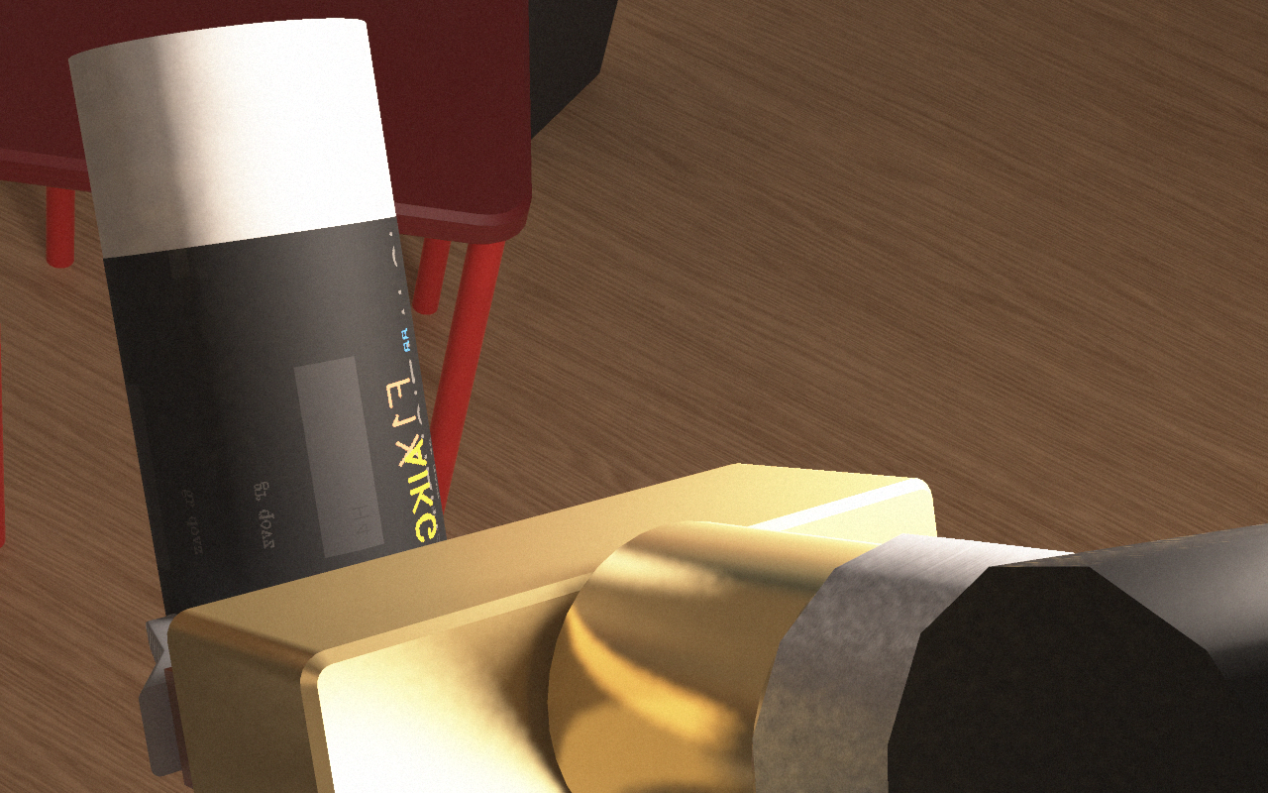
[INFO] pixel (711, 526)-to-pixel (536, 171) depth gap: 192.4 cm
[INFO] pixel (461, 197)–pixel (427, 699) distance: 116.8 cm
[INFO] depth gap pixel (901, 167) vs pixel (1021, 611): 219.7 cm
